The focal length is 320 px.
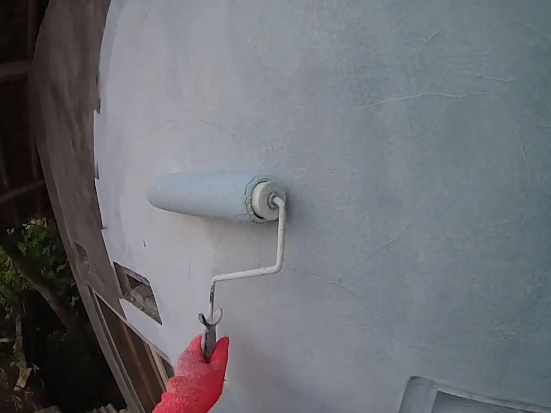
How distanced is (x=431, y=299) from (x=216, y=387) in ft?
0.945

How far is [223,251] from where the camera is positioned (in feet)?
1.442

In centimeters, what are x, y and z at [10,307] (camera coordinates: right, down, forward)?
(-360.2, 141.6, 309.6)

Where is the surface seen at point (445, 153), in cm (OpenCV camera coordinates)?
(13.0, -3.9, 21.2)

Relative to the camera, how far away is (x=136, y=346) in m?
1.430

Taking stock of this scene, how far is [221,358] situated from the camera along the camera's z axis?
38.6cm

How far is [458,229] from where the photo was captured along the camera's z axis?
0.218 meters

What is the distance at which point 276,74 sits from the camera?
0.293 meters

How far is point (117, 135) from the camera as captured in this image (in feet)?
1.953

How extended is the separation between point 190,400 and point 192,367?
0.045m

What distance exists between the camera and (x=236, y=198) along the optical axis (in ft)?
1.019

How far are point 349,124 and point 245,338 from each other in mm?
347

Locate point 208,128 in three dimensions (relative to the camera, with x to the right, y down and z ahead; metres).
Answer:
(-0.082, -0.100, 0.389)

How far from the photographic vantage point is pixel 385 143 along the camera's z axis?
244mm

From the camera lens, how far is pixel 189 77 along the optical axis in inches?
15.29
